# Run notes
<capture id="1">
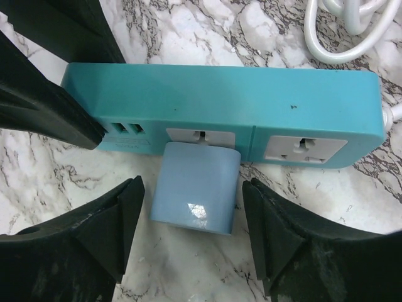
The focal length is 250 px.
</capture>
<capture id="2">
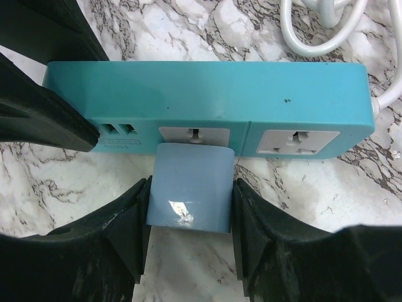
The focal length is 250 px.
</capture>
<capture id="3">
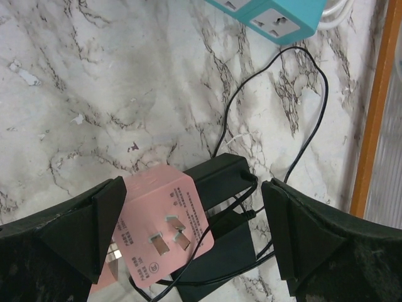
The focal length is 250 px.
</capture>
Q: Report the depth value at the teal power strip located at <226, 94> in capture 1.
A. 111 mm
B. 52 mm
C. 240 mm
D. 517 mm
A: A.
